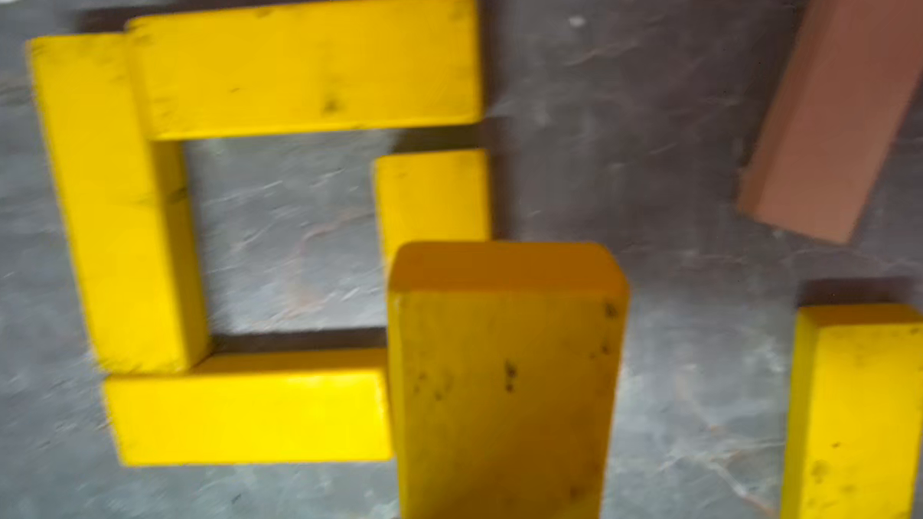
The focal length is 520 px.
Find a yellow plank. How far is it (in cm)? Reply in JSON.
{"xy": [507, 400], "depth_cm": 6.9}
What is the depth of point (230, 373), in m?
0.158
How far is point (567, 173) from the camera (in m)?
0.150
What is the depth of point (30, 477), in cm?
19.0
